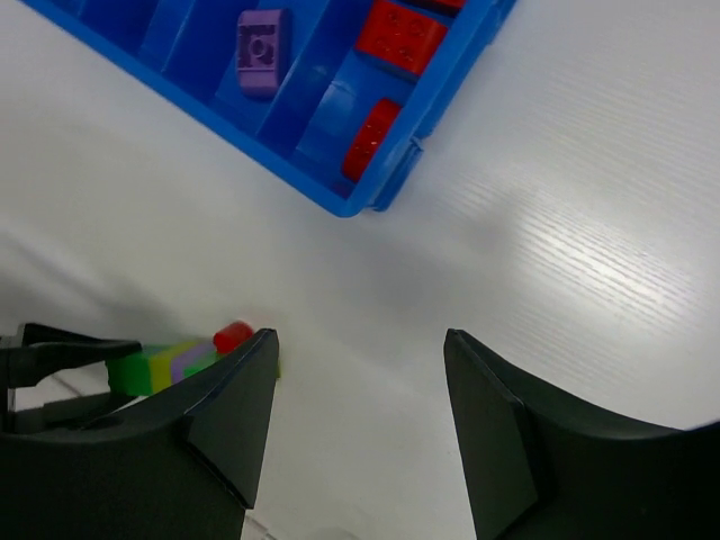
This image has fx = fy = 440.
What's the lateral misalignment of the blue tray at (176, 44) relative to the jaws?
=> 4.8 inches to the left.
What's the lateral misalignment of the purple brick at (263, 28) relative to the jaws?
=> 2.7 inches to the left.
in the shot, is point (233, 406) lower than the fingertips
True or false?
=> True.
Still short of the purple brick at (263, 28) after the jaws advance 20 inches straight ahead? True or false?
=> False.
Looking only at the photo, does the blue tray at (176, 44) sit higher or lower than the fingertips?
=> Higher.
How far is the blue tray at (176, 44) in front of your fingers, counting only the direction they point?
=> 8.8 inches.
